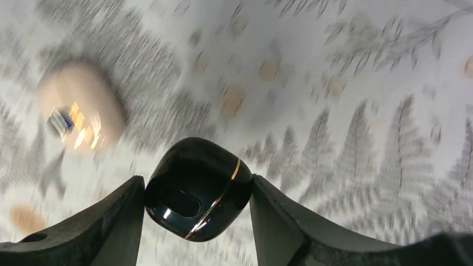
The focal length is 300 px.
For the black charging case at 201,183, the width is 4 cm.
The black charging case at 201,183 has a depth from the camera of 13 cm.
